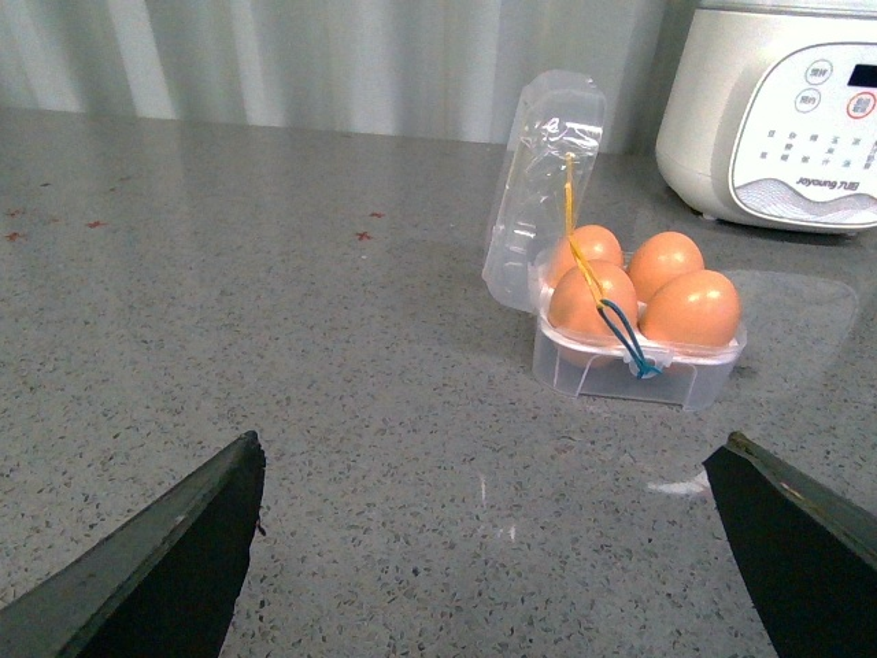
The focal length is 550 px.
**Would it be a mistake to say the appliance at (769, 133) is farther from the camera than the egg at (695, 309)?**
no

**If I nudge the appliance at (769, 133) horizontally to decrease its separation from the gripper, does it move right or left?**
left

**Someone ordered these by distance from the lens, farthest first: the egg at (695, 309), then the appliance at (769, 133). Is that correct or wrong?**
wrong

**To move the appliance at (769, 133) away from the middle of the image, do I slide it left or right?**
right

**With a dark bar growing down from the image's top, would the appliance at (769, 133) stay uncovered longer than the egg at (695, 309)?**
no

